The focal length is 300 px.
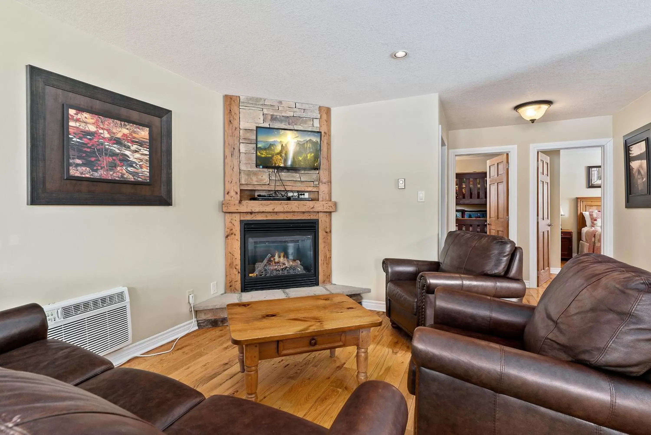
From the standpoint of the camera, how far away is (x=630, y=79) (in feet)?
9.32

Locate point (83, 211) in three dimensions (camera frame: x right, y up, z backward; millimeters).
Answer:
(-1693, 45, -2115)

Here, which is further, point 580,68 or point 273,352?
point 580,68

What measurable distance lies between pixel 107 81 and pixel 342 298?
2395mm

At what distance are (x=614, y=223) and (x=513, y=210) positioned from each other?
115cm

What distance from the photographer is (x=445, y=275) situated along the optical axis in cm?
220

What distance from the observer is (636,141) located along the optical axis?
3.38 m

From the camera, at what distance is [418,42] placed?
7.27 ft

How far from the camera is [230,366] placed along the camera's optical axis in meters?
2.19

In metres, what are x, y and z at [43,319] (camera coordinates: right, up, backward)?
(-1.40, -0.51, -1.50)

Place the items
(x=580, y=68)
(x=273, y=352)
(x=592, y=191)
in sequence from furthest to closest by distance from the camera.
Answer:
1. (x=592, y=191)
2. (x=580, y=68)
3. (x=273, y=352)

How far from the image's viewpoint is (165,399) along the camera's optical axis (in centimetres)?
104

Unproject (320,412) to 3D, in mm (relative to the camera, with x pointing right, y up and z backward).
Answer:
(-28, -1083, -1677)

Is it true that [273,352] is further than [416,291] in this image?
No

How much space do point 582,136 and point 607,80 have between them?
144 cm

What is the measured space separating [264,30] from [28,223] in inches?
76.4

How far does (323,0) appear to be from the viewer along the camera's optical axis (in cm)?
177

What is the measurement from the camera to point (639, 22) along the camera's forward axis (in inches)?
77.4

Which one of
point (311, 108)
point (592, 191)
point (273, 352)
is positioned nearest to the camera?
point (273, 352)

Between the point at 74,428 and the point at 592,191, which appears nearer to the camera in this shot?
the point at 74,428

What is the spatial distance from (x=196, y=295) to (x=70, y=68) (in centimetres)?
205

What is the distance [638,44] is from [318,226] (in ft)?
10.2

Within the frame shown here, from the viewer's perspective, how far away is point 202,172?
3029 millimetres
